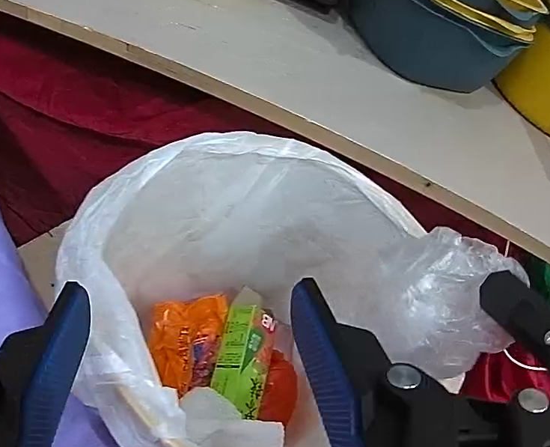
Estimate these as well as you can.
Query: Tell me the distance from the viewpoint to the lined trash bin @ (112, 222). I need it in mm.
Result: Its depth is about 246 mm.
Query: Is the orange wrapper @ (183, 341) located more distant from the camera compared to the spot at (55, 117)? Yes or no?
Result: No.
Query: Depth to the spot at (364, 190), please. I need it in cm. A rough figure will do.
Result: I'd say 35 cm.
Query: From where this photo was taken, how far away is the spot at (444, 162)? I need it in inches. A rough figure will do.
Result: It's roughly 15 in from the lens.
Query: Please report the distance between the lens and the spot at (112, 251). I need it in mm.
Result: Around 255 mm.
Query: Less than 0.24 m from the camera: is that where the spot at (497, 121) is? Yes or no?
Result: No.
